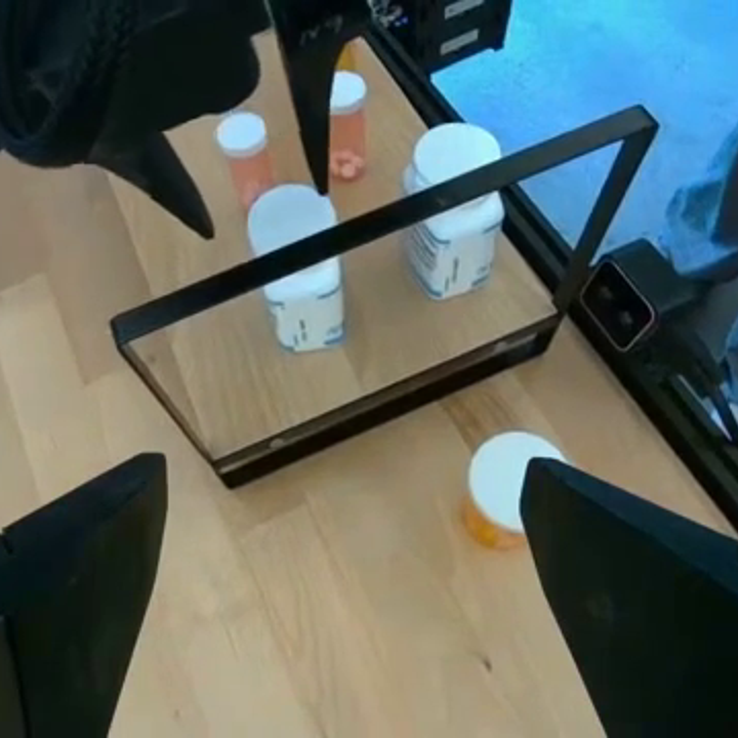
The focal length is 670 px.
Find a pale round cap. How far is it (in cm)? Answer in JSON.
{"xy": [497, 472], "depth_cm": 29.7}
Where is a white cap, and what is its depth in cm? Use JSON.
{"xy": [242, 130], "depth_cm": 34.9}
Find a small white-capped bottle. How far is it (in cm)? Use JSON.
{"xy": [452, 238], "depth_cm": 31.1}
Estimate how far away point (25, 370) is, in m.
0.431
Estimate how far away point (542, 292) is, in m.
0.354
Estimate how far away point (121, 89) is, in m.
0.148
